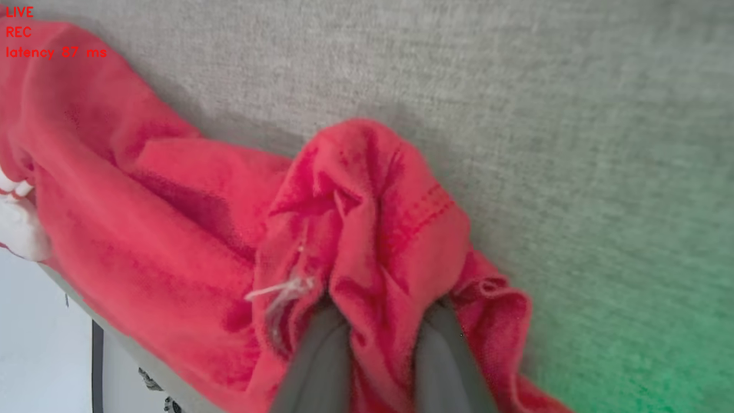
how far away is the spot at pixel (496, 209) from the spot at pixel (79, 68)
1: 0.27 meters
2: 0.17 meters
2: 0.17 meters
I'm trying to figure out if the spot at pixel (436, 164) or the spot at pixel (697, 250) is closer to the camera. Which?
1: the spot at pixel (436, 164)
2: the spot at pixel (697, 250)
2: the spot at pixel (697, 250)
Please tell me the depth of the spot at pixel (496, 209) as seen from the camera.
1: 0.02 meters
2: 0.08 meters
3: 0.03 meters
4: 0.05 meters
2: 0.08 meters
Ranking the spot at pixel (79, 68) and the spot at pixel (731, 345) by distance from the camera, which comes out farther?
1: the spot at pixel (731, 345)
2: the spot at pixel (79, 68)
2: the spot at pixel (79, 68)
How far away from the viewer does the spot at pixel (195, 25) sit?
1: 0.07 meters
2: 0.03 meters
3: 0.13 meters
3: 0.13 meters
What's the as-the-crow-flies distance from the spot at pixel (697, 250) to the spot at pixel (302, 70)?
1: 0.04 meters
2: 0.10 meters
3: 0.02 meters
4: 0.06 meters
2: 0.10 meters
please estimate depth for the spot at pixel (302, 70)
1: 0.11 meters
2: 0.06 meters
1: 0.11 meters
